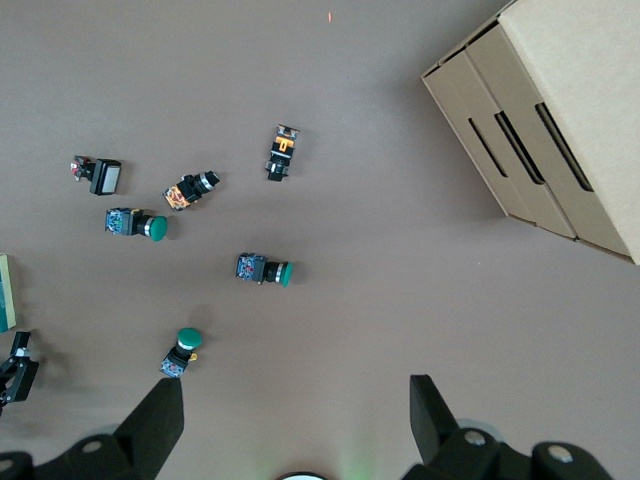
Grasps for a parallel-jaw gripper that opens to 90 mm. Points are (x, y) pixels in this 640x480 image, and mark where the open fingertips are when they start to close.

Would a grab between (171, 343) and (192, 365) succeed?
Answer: Yes

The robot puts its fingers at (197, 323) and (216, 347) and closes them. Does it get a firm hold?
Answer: No

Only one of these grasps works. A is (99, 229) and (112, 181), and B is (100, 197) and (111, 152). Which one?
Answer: B

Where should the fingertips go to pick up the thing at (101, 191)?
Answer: [[92, 150], [103, 201]]

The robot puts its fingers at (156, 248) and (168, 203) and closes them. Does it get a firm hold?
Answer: Yes

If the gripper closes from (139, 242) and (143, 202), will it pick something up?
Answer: Yes

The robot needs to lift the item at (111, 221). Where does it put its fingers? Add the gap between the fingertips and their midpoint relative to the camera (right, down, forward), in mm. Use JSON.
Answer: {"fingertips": [[139, 240], [141, 203]], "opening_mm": 56, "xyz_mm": [-270, -29, 573]}

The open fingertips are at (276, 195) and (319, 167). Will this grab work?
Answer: No

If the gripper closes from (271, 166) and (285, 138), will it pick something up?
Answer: No

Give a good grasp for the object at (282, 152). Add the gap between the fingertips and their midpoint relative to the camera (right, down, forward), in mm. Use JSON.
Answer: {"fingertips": [[265, 150], [299, 160]], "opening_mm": 50, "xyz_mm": [-56, -122, 548]}

